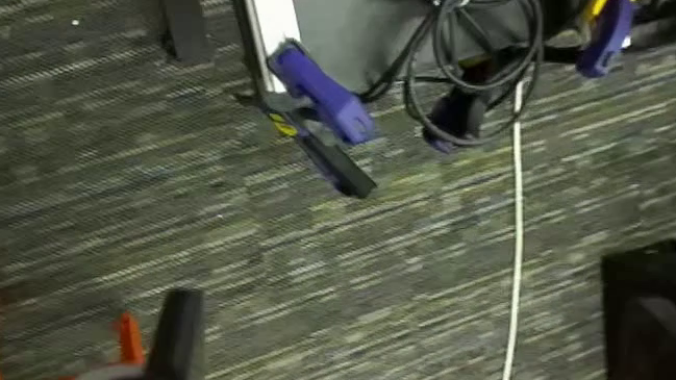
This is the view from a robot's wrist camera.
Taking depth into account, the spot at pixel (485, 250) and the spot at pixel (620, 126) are 42 centimetres apart.
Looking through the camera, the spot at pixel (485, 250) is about 171 centimetres away.
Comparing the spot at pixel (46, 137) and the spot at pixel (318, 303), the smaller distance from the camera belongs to the spot at pixel (46, 137).
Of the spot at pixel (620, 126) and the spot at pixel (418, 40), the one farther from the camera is the spot at pixel (620, 126).
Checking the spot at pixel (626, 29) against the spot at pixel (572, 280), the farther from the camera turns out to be the spot at pixel (572, 280).
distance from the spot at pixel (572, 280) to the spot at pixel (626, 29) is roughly 130 centimetres
